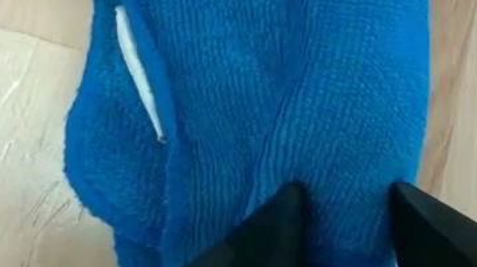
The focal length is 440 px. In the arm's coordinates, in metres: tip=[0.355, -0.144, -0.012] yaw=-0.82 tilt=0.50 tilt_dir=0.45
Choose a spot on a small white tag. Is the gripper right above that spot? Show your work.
Small white tag: pixel (141, 70)
Spot straight below the gripper: (342, 204)
Offset right in the picture ≈ -0.049 m
Offset up in the picture ≈ 0.032 m
Picture right, in the arm's axes = (cos(yaw), sin(yaw)) = (cos(-0.82), sin(-0.82)) = (0.682, -0.731)
Picture up, in the arm's axes = (-sin(yaw), cos(yaw)) = (0.731, 0.682)
Move = offset right × picture right + offset up × picture up = -0.049 × (0.682, -0.731) + 0.032 × (0.731, 0.682) = (-0.010, 0.058) m
New position = tip + move = (0.355, -0.144) + (-0.010, 0.058) = (0.345, -0.086) m
Distance to move = √((-0.010)² + 0.058²) = 0.059 m
Lined up (within 0.02 m)? 0.059 ≥ 0.02, so no
